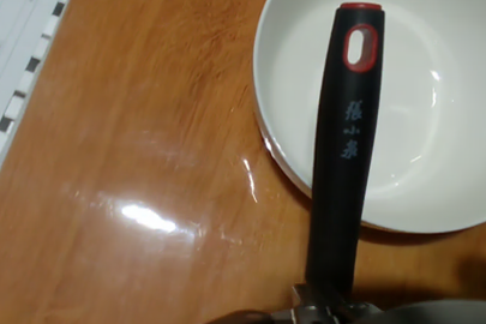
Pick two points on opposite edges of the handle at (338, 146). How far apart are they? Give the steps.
Physical size ≈ 2.5 cm
Endpoints: (315, 144), (372, 151)
Size in pixels = √((372 - 315)² + (151 - 144)²) = 57 px
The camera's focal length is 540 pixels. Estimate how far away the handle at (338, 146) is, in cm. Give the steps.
Distance from the camera = focal length × physical size / size in pixels = 540 × 2.5 / 57 = 23.7 cm
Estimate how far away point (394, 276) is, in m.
0.366
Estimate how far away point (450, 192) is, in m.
0.343
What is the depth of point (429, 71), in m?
0.378
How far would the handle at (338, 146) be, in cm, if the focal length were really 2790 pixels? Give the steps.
Distance from the camera = focal length × physical size / size in pixels = 2790 × 2.5 / 57 = 122.4 cm
